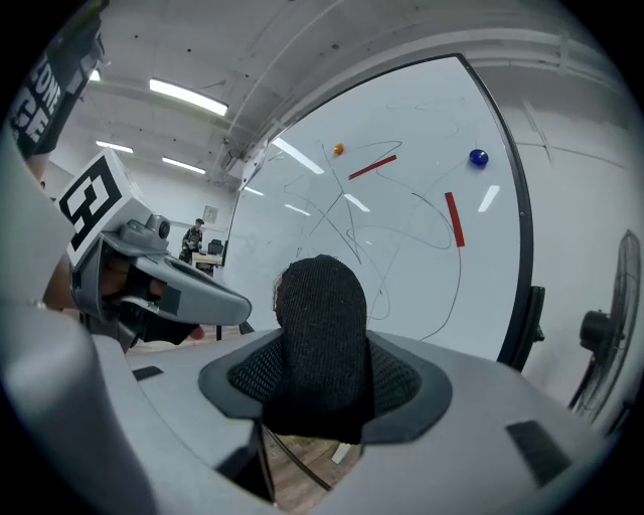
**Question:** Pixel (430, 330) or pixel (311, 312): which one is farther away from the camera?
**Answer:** pixel (430, 330)

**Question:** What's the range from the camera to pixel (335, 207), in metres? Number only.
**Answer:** 0.317

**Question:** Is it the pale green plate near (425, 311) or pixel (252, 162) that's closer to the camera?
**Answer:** Pale green plate not visible.

